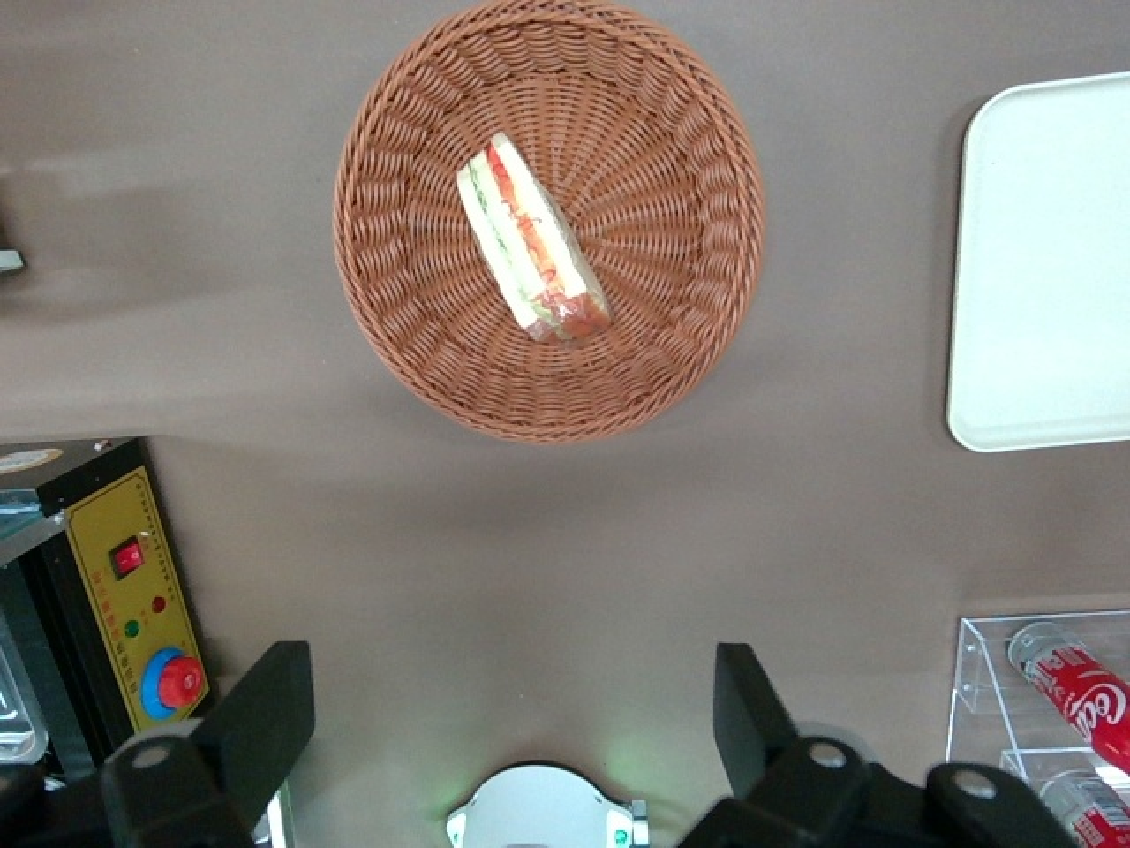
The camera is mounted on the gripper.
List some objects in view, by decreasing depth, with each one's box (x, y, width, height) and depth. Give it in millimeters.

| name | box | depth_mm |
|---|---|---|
| clear acrylic rack | [946, 611, 184, 189] | 632 |
| white tray | [948, 72, 182, 380] | 523 |
| black and yellow machine | [0, 438, 210, 343] | 517 |
| red soda bottle | [1008, 622, 122, 150] | 515 |
| brown wicker basket | [334, 0, 429, 443] | 482 |
| wrapped sandwich | [457, 132, 154, 209] | 422 |

